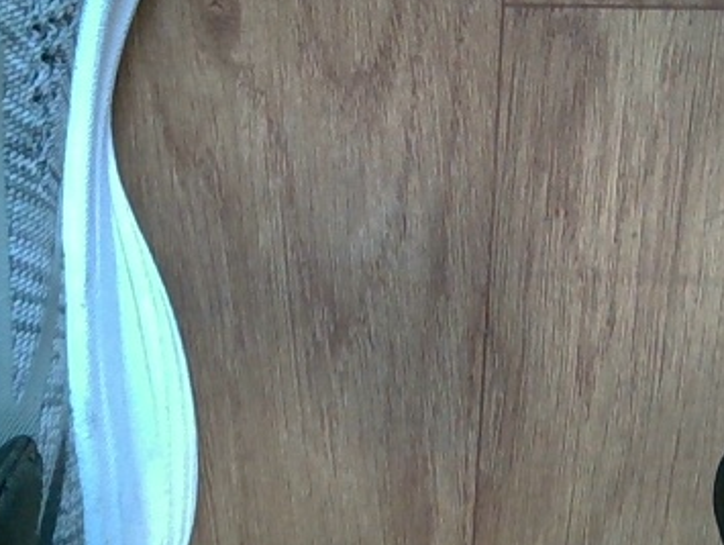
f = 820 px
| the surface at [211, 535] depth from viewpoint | 6.9 in |
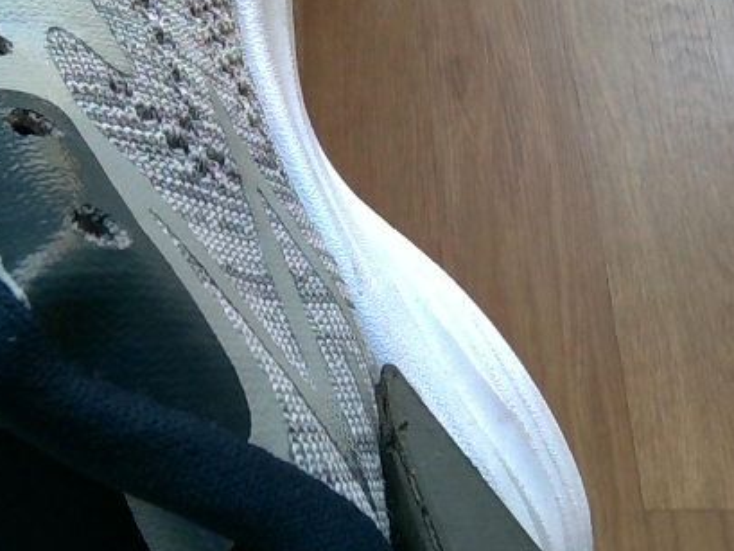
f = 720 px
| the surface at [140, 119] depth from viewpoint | 3.1 in |
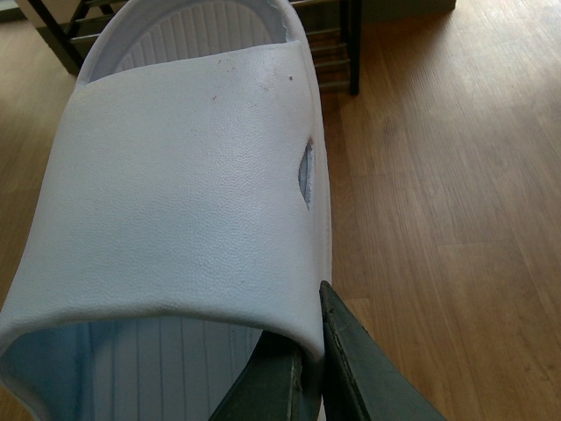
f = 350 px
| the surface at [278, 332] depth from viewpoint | 2.7 in |
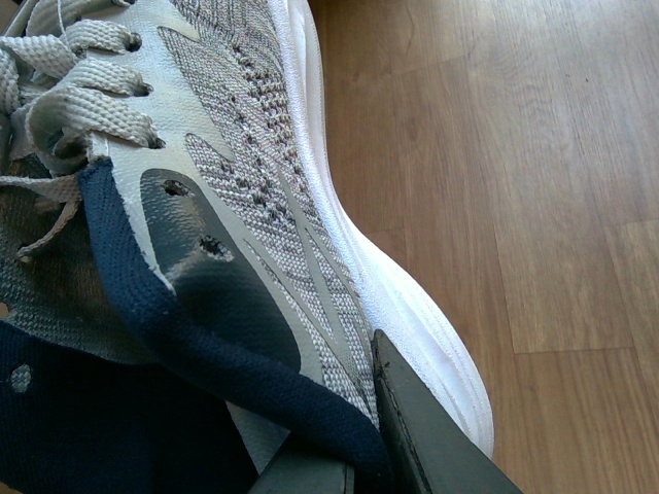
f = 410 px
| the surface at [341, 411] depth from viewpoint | 2.5 in |
